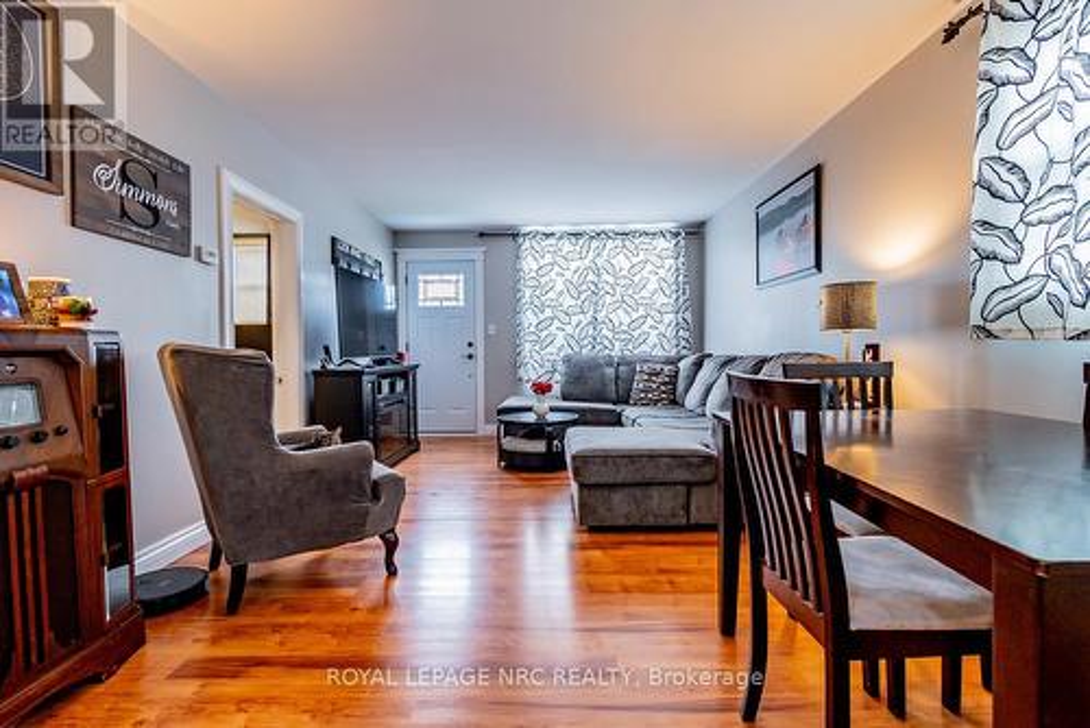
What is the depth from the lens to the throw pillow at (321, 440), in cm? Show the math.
Edges: (294, 448), (341, 438)
Actual size across the line of sight ≈ 22.7 cm
Apparent size = √((341 - 294)² + (448 - 438)²) = 48 px
Focal length ≈ 580 px
Distance = focal length × actual size / apparent size = 580 × 22.7 / 48 = 274.3 cm
